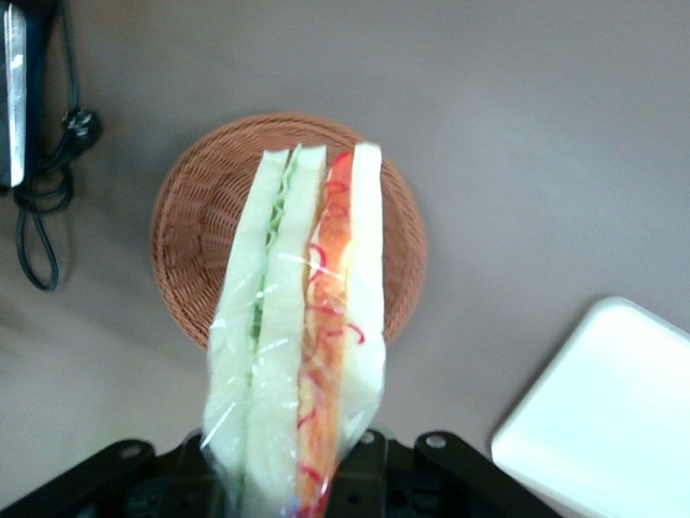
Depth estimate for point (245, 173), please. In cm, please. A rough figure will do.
47
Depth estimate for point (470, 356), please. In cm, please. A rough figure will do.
52
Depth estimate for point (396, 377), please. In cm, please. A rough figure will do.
54
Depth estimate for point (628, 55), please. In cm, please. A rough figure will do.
43
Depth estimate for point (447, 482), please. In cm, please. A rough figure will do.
10
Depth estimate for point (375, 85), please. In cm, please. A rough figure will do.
45
